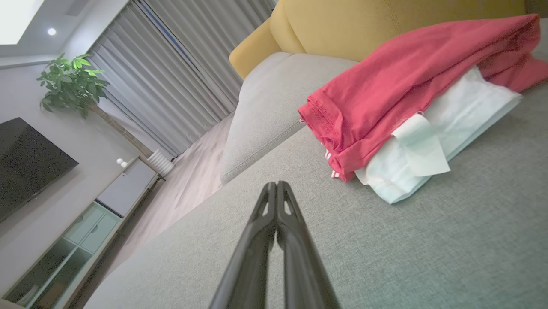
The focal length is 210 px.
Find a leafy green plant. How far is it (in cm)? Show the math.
Pixel: (71, 84)
Edges: (47, 110), (89, 68)
Span in pixels = sqrt((89 - 47)**2 + (110 - 68)**2) = 59 px
True span ~ 72.2 cm
Depth = focal length * true span / span in pixels = 210 * 72.2 / 59 = 257.0 cm
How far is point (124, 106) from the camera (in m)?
3.48
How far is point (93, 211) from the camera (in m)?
1.96
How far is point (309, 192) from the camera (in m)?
0.24
